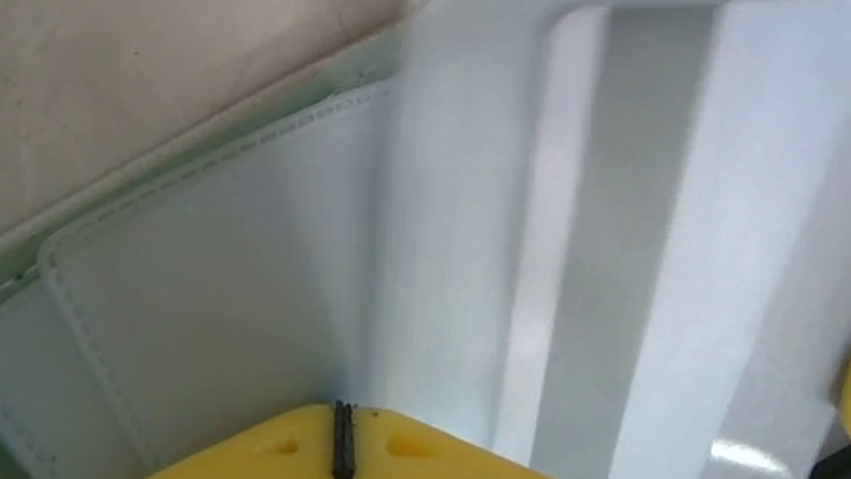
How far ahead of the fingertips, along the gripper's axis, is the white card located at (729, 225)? 0.009m
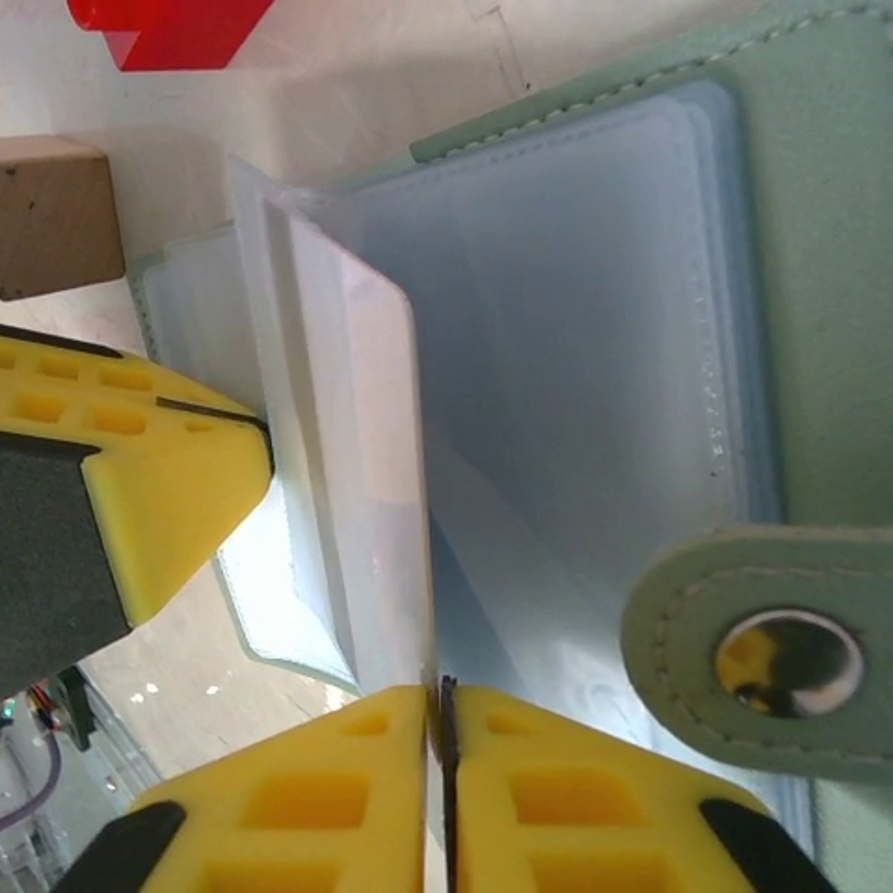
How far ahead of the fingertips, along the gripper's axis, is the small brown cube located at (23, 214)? 0.097m
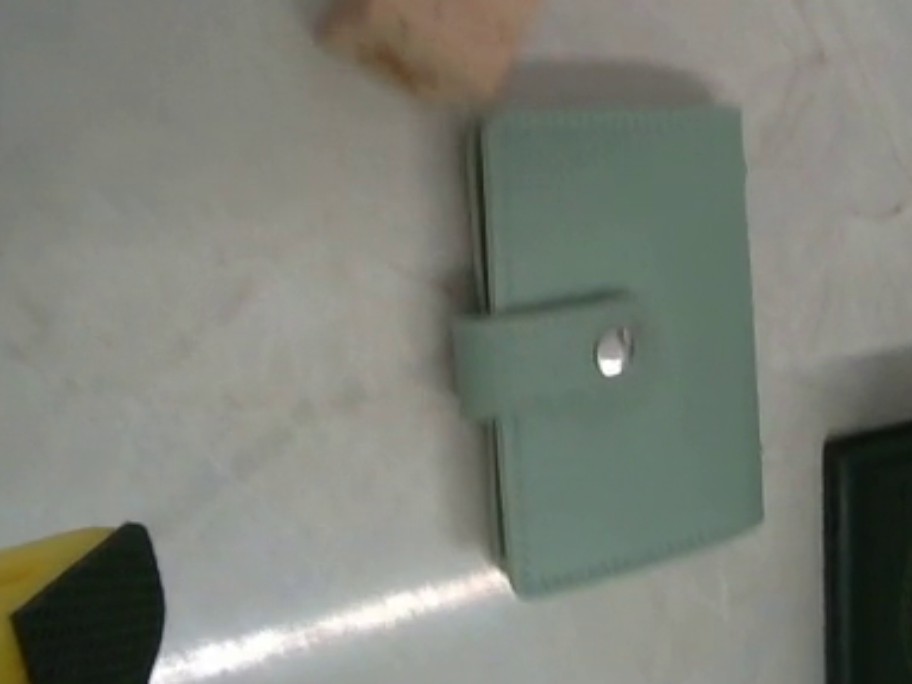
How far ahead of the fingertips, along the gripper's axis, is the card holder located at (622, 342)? 0.111m
